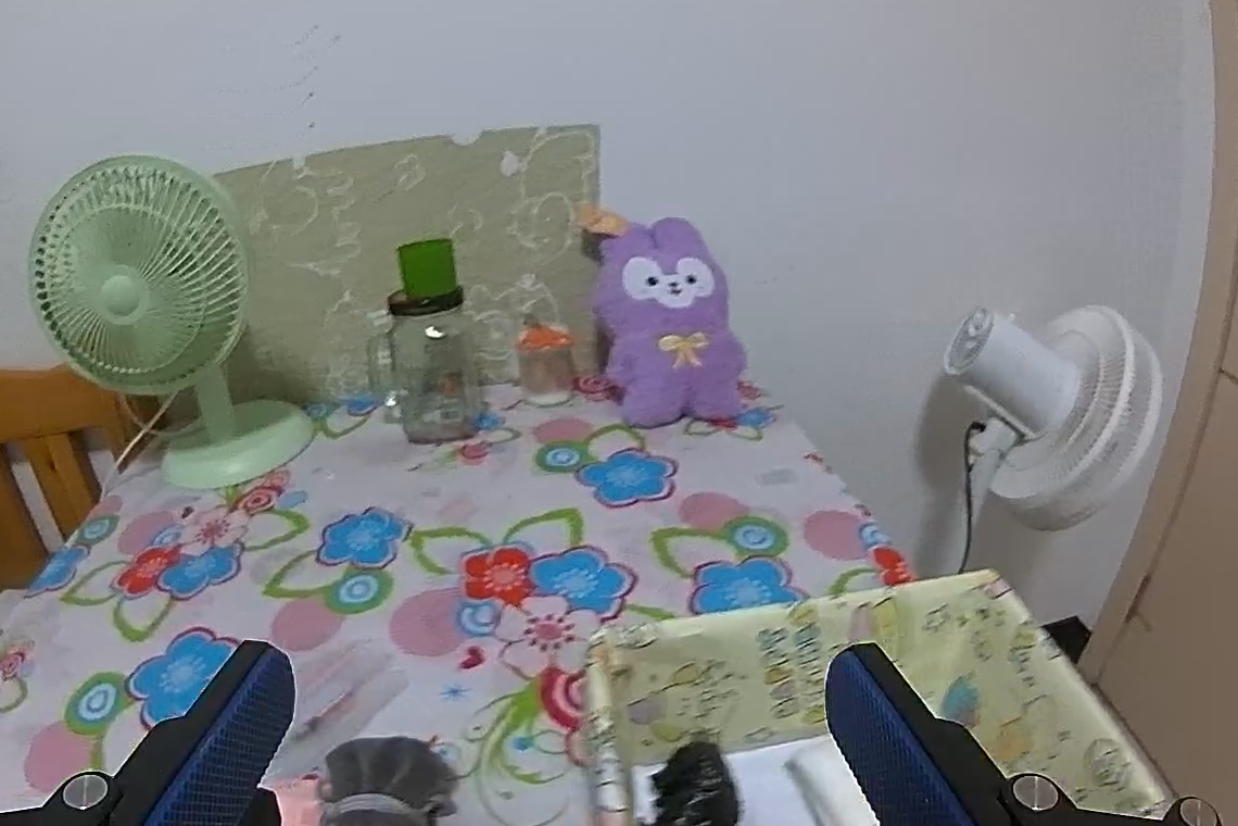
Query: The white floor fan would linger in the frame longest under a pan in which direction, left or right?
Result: right
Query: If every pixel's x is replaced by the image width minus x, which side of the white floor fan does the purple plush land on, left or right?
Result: right
